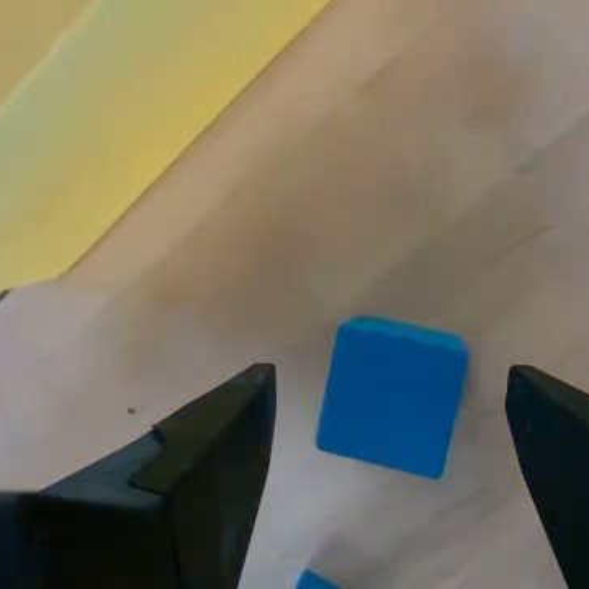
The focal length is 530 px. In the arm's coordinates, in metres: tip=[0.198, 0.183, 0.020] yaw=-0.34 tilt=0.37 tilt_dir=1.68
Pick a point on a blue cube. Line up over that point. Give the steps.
Blue cube: pixel (390, 398)
Spot straight below the gripper: (409, 376)
Error right in the image ≈ -0.004 m
Error up in the image ≈ -0.006 m
Image right, in the arm's axes = (cos(yaw), sin(yaw)) = (cos(-0.34), sin(-0.34)) = (0.943, -0.333)
Image up, in the arm's axes = (-sin(yaw), cos(yaw)) = (0.333, 0.943)
Move = error right × image right + error up × image up = -0.004 × (0.943, -0.333) + (-0.006) × (0.333, 0.943) = (-0.006, -0.004) m
New position = tip + move = (0.198, 0.183) + (-0.006, -0.004) = (0.192, 0.179) m
Length of the move = √((-0.006)² + (-0.004)²) = 0.007 m
Lined up already (within 0.02 m)? 0.007 < 0.02, so yes
